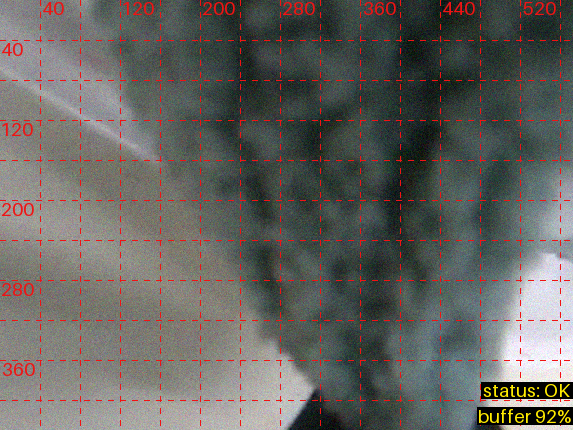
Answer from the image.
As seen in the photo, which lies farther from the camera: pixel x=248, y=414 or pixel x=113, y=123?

Pixel x=248, y=414.

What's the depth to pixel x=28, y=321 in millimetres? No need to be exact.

139 millimetres.

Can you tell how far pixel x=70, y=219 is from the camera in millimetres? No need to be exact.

137 millimetres.

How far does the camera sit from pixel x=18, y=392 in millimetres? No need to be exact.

141 millimetres.

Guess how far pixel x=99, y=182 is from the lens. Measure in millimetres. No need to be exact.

138 millimetres.

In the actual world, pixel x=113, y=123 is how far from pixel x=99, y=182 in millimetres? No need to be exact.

10 millimetres.

